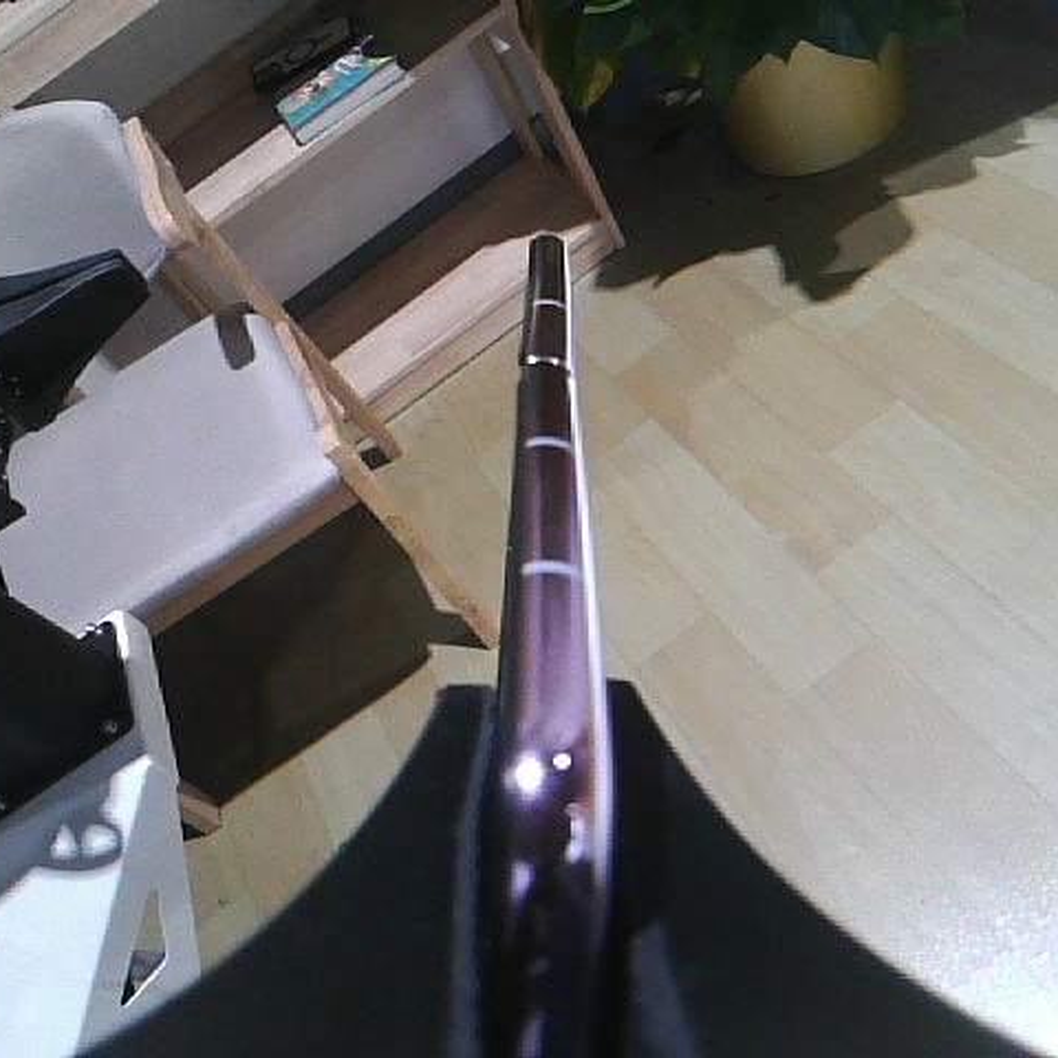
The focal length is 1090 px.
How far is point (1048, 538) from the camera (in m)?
1.25
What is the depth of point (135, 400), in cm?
140.5
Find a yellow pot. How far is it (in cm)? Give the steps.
Position in the image: (814, 98)
Endpoints: (723, 115), (904, 103)
Apparent size = √((904 - 723)² + (115 - 103)²) = 181 px
Real size ≈ 27.7 cm
Distance = focal length × real size / apparent size = 1090 × 27.7 / 181 = 166.8 cm
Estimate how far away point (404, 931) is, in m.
0.07
